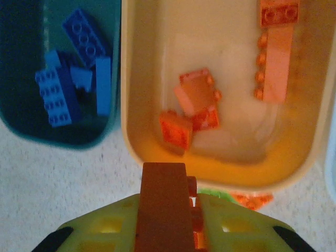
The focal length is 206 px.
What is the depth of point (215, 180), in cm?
18.8
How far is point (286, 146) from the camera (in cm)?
19.0
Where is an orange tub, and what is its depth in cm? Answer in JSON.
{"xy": [236, 181], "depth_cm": 18.6}
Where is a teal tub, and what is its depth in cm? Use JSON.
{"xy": [21, 120], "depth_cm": 25.2}
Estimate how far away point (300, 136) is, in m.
0.171
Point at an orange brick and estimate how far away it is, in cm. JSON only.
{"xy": [163, 181], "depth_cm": 8.7}
